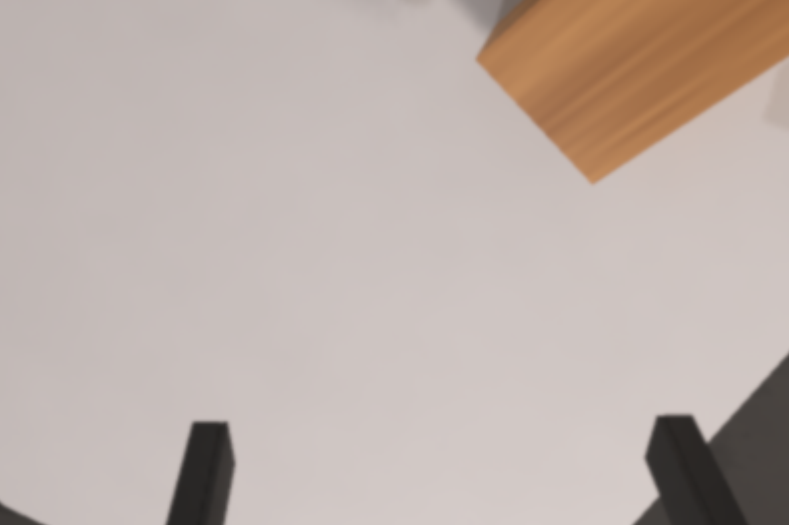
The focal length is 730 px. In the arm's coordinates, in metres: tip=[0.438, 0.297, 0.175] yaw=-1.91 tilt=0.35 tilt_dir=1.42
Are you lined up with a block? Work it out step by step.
Block: pixel (654, 18)
Where the gripper would land: (516, 215)
Gap right in the picture ≈ 0.021 m
Gap up in the picture ≈ 0.058 m
Picture right, in the arm's axes = (cos(yaw), sin(yaw)) = (cos(-1.91), sin(-1.91)) = (-0.333, -0.943)
Picture up, in the arm's axes = (-sin(yaw), cos(yaw)) = (0.943, -0.333)
Move = gap right × picture right + gap up × picture up = 0.021 × (-0.333, -0.943) + 0.058 × (0.943, -0.333) = (0.048, -0.039) m
Goal = tip + move = (0.438, 0.297) + (0.048, -0.039) = (0.486, 0.258) m
Distance to move = √(0.048² + (-0.039)²) = 0.062 m
Lined up (within 0.02 m)? 0.062 ≥ 0.02, so no
